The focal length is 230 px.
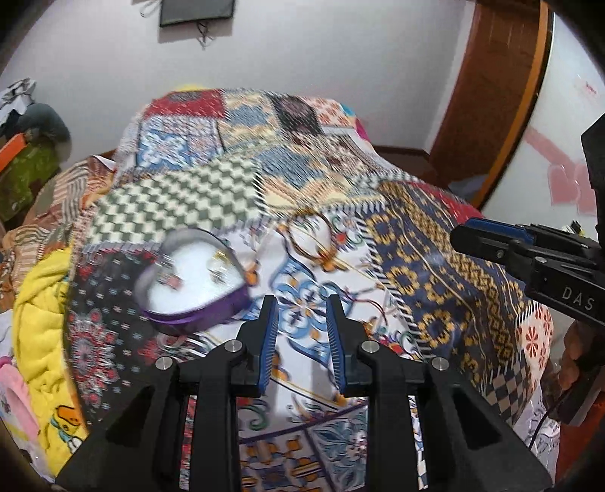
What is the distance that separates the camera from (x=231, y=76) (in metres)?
1.052

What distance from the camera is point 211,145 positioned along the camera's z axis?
49.2 cm

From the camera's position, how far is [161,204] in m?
0.252

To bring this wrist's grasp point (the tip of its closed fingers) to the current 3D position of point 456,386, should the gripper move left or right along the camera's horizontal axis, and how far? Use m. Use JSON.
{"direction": "right", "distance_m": 0.049}

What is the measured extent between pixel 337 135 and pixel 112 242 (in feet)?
2.156

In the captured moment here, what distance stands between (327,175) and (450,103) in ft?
6.847

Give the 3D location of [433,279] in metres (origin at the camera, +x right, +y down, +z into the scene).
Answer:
(0.153, 0.042, 0.241)

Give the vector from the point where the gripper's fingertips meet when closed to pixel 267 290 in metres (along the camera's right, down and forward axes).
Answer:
(-0.035, 0.009, 0.087)

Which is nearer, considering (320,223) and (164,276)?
(164,276)

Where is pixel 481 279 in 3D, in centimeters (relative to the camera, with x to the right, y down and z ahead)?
(19.7, 3.9, 19.9)

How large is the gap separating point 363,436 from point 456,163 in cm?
215.9

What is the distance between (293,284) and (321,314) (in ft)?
0.138

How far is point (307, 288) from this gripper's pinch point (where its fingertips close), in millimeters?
99

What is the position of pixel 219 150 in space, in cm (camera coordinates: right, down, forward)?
(-19.5, -21.7, 48.5)

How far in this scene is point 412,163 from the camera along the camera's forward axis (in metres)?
1.920

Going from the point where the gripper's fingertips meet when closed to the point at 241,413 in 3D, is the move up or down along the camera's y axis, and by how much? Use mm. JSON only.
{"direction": "down", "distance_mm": 86}

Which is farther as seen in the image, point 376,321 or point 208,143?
point 208,143

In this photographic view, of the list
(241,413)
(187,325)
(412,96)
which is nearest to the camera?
(241,413)

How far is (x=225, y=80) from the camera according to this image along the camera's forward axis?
105.3 cm

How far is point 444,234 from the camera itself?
0.261 metres

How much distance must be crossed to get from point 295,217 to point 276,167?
0.305 feet

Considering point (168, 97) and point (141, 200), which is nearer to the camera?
point (141, 200)

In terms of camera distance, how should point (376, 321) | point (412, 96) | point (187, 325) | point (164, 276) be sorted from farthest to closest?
point (412, 96), point (376, 321), point (164, 276), point (187, 325)

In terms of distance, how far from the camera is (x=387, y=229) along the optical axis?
0.281 metres

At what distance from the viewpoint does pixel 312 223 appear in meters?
0.253

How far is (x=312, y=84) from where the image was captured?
1.259m

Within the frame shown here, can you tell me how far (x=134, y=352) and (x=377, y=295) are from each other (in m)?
0.240
